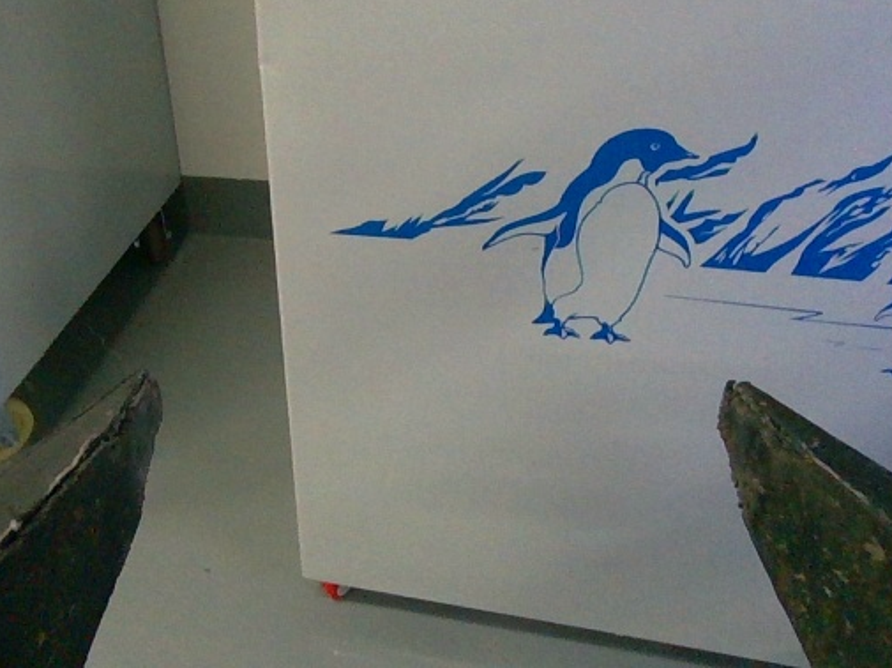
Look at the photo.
To reach the penguin-and-mountain decal at pixel 864,225, which vertical direction in the picture must the fridge at pixel 601,76 travel? down
Which lateral side of the fingertips, as seen in the photo, is the penguin-and-mountain decal at pixel 864,225 on? right
Which way along the image's horizontal axis does the fridge at pixel 601,76 need to go to meet the penguin-and-mountain decal at pixel 864,225? Reply with left or right. right
